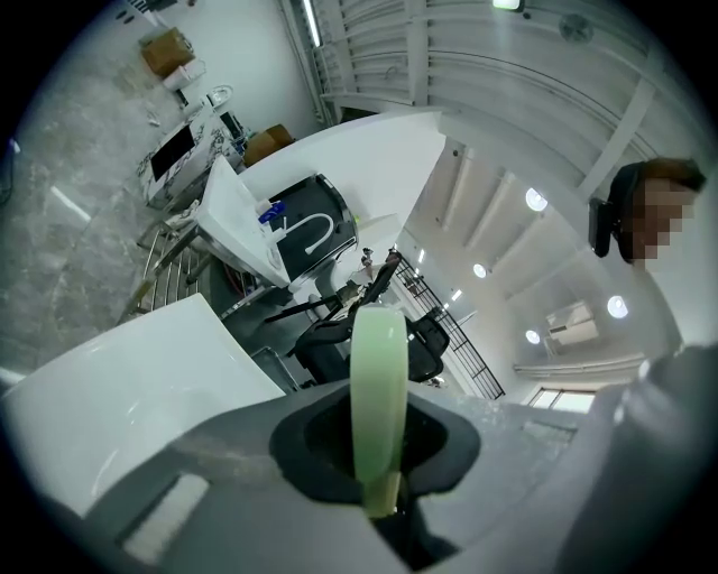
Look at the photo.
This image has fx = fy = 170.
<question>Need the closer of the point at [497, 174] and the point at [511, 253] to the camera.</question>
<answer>The point at [497, 174].</answer>
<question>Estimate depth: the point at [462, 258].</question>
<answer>Roughly 6.07 metres.</answer>
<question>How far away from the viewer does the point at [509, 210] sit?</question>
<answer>Roughly 3.73 metres.</answer>
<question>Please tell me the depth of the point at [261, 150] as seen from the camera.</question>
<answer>Roughly 1.49 metres.</answer>
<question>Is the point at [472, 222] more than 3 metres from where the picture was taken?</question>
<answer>Yes.</answer>
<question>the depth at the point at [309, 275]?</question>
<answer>Roughly 1.43 metres.</answer>
